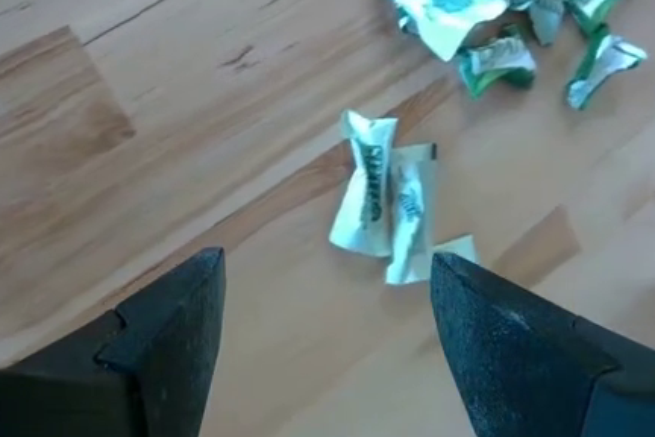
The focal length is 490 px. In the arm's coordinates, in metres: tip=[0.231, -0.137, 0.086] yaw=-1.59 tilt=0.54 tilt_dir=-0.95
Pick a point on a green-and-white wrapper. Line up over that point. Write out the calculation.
Green-and-white wrapper: pixel (363, 223)
Where the gripper would land: (215, 233)
Error right in the picture ≈ 0.061 m
Error up in the picture ≈ 0.002 m
Picture right, in the arm's axes = (cos(yaw), sin(yaw)) = (cos(-1.59), sin(-1.59)) = (-0.019, -1.000)
Picture up, in the arm's axes = (-sin(yaw), cos(yaw)) = (1.000, -0.019)
Move = error right · picture right + error up · picture up = 0.061 · (-0.019, -1.000) + 0.002 · (1.000, -0.019) = (0.001, -0.061) m
Target = tip + move = (0.231, -0.137) + (0.001, -0.061) = (0.232, -0.198) m
Length of the move = √(0.001² + (-0.061)²) = 0.061 m
Lined up before moving (within 0.02 m)? 0.061 ≥ 0.02, so no
